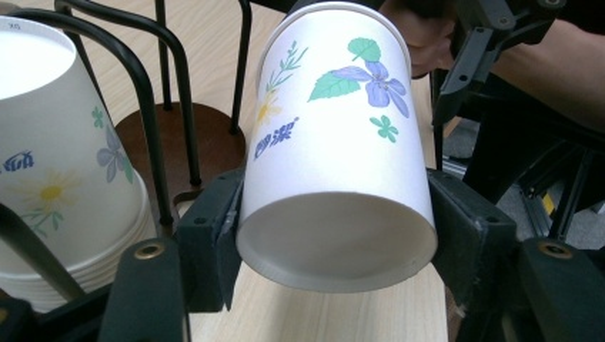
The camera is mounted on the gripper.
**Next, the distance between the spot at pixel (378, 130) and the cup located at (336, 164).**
It comes to 1.4 cm.

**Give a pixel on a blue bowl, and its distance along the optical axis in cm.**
I don't see any blue bowl in this image.

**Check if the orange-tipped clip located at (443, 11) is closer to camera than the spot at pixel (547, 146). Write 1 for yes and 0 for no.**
I'd need a view that shows the orange-tipped clip, and this one doesn't.

